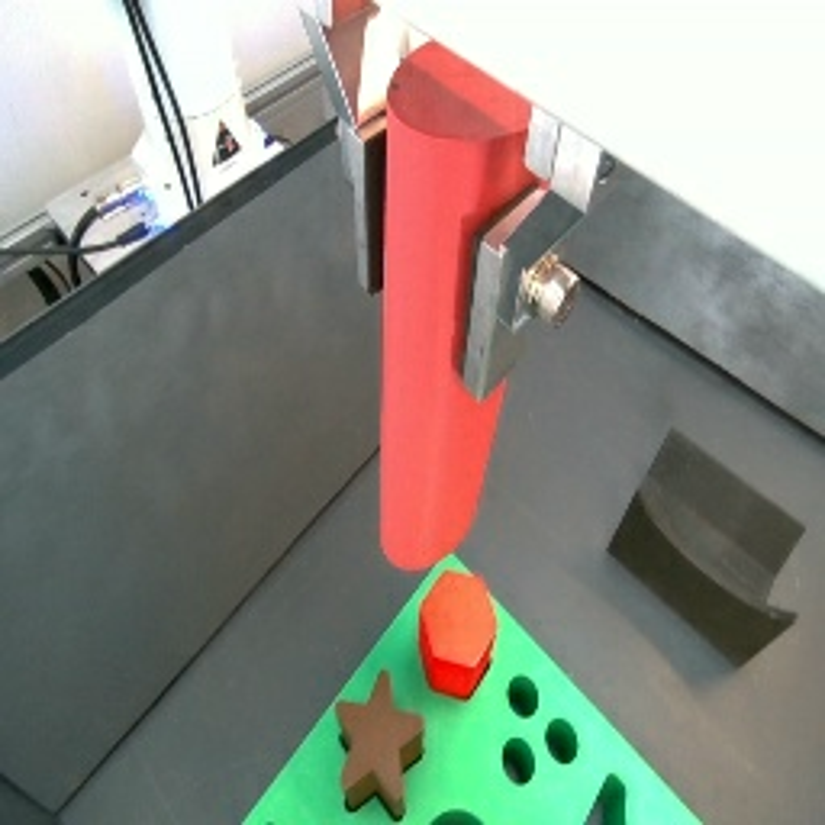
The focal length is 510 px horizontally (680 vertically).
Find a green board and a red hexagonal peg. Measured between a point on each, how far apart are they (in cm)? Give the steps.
Green board: pixel (530, 746), depth ~ 33.4 cm
Red hexagonal peg: pixel (456, 620), depth ~ 32.2 cm
Offset in the image plane ~ 8.4 cm
Depth offset = 33.4 - 32.2 = 1.2 cm
Distance = sqrt(offset in the image plane**2 + depth offset**2) = sqrt(8.4**2 + 1.2**2) = 8.5 cm
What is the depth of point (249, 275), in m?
0.431
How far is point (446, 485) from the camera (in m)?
0.191
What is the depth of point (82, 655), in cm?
36.5
